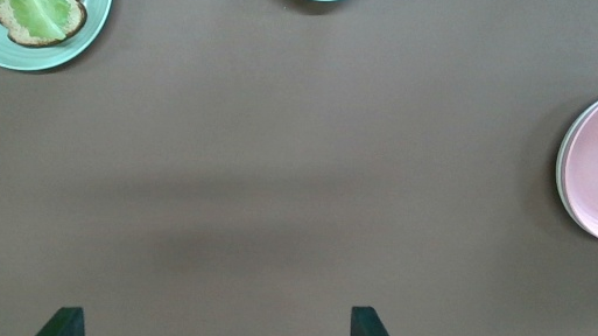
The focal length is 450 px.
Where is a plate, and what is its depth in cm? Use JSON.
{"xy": [586, 158], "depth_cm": 56.5}
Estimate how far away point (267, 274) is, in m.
0.580
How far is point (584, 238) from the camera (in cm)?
59.1
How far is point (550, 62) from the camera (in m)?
0.558
